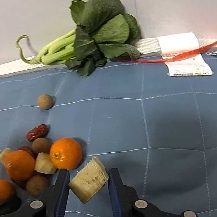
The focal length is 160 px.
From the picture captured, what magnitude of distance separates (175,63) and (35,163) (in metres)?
0.23

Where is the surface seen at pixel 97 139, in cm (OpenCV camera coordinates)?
(-1.2, 3.4, 18.3)

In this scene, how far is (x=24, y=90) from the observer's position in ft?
0.87

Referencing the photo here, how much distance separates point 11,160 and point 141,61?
228 millimetres

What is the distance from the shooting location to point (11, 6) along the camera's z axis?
23.5 cm

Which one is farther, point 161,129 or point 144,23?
point 144,23

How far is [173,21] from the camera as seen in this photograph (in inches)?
9.81

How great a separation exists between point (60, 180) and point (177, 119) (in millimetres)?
143

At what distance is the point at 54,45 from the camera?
275 mm

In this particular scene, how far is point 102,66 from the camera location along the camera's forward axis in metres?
0.26

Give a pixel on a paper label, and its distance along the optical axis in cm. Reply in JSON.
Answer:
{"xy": [189, 68], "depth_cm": 21.7}

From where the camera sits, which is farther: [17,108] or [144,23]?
[144,23]

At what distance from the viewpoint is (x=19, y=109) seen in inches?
9.42

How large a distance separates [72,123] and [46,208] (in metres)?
0.14

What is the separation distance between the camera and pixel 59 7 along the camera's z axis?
0.812 feet

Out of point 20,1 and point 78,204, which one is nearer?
point 78,204

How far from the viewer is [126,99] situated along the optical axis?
0.21 m

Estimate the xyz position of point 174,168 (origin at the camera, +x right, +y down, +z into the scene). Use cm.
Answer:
(6.8, 5.7, 14.7)
